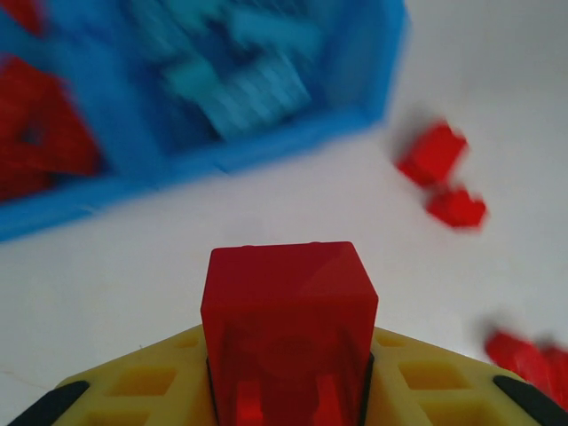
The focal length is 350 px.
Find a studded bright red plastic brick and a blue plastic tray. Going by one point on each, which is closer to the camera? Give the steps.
Studded bright red plastic brick: at (288, 311), depth: about 6.4 cm
Blue plastic tray: at (90, 48), depth: about 15.2 cm
Compare the depths: 6.4 < 15.2
Closer to the camera: studded bright red plastic brick
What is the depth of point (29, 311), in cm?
24.6
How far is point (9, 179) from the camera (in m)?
0.225
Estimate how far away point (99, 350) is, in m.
0.250
